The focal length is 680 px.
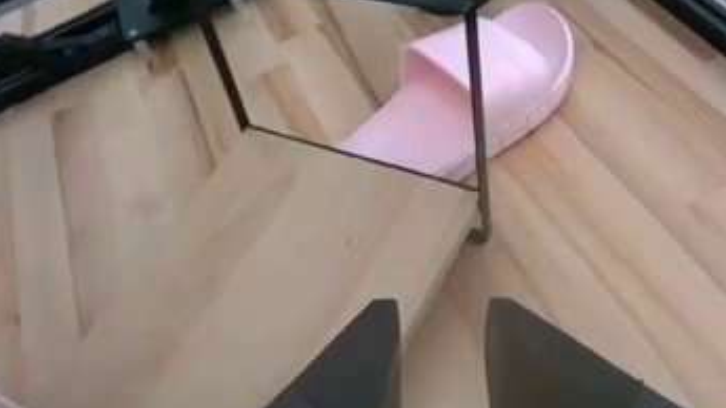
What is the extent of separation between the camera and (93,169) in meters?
0.623

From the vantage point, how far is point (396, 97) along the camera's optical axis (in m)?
0.531

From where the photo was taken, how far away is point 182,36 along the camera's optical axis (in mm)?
712

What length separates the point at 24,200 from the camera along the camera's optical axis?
2.042 feet

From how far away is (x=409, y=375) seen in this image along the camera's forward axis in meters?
0.425

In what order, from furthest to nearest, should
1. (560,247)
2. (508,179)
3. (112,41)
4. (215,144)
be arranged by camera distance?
(112,41)
(215,144)
(508,179)
(560,247)

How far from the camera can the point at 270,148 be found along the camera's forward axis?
0.511m

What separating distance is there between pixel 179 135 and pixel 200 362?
26.5 cm

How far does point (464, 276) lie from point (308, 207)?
11.5cm

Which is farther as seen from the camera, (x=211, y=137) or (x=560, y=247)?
(x=211, y=137)

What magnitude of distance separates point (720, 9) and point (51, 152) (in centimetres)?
59.6

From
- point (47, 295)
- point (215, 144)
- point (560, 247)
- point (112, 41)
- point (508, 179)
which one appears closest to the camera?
point (560, 247)

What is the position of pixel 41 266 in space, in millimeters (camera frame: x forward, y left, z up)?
(567, 264, -51)

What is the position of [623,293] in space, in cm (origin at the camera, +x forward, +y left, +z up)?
(41.9, -16.3, -5.6)

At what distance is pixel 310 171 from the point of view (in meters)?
0.488

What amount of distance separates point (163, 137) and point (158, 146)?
10 mm

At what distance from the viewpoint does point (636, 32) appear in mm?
547

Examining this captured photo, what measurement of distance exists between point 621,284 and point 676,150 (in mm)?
117

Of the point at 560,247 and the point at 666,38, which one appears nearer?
the point at 560,247

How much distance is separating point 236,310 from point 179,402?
0.211 ft

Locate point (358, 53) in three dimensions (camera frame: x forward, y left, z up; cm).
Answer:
(62.1, 0.3, 13.7)

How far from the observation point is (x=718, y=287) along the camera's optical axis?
40.5 cm

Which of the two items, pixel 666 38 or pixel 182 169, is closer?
pixel 666 38
